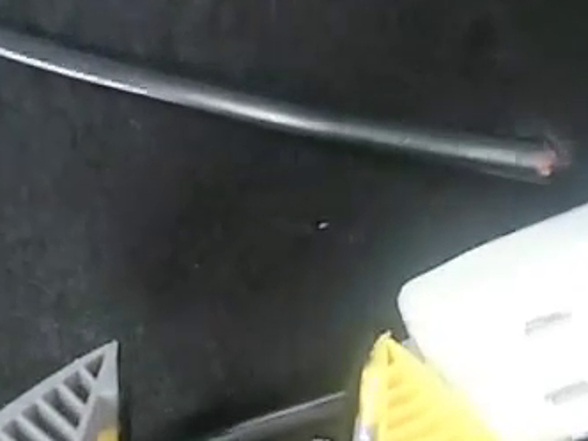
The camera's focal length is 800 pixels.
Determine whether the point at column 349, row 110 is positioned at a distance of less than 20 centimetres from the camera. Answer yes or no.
yes

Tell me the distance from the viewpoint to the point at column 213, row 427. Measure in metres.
0.145 metres

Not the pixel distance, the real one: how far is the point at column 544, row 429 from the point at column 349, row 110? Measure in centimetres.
6.0 centimetres

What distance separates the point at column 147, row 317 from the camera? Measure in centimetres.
14.0 centimetres

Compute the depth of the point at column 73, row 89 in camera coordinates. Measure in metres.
0.133 metres

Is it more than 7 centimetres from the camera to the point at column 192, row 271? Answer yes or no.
yes

